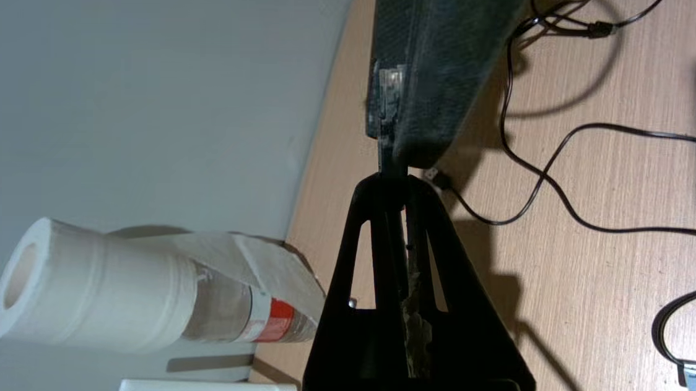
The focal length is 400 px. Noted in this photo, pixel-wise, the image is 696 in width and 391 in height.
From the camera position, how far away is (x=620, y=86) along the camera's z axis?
1.183 feet

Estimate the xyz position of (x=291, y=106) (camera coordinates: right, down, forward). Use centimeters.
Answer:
(-7.4, -11.6, 53.5)

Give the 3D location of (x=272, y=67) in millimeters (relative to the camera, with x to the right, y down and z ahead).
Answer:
(-94, -158, 506)

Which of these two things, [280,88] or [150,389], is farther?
[280,88]

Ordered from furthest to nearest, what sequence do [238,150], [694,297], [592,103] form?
[238,150], [592,103], [694,297]

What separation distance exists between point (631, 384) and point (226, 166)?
0.42m

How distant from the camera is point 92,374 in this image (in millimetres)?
360

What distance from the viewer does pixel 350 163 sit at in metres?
0.52

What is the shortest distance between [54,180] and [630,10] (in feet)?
1.74

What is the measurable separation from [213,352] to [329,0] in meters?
0.49

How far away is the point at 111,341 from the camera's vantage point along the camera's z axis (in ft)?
0.90

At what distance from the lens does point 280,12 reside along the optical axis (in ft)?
1.67

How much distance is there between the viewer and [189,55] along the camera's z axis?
419 millimetres

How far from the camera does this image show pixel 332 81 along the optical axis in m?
0.59

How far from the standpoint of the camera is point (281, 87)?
0.52 metres

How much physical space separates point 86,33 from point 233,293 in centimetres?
25.2

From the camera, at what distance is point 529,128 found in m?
0.40

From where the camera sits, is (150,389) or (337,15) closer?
(150,389)

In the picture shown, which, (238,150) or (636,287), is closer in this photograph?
(636,287)

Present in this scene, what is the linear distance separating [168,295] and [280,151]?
269mm

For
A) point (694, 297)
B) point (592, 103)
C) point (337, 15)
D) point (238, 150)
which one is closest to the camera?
point (694, 297)

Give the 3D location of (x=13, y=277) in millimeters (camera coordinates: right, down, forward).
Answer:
(-219, 54, 267)

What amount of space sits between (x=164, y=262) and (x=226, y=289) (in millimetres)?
64
